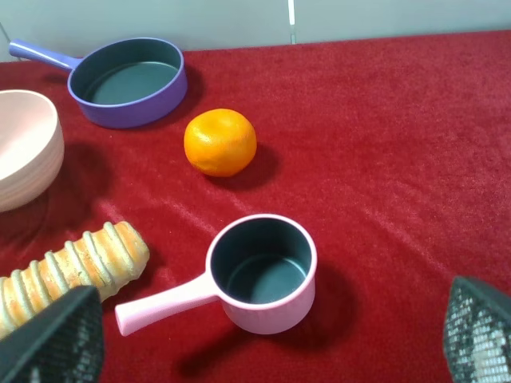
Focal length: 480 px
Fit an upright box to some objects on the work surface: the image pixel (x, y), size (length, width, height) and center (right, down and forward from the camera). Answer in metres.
- pink toy saucepan: [261, 268], [0.147, 0.083, 0.066], [-0.025, 0.072, 0.389] m
- orange fruit: [218, 142], [0.065, 0.060, 0.058], [-0.034, -0.040, 0.494] m

